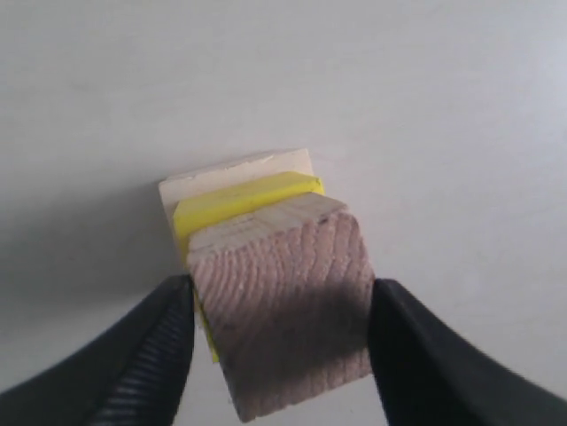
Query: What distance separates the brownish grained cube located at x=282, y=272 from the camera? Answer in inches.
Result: approximately 5 inches
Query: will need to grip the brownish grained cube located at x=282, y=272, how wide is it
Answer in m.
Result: approximately 0.05 metres
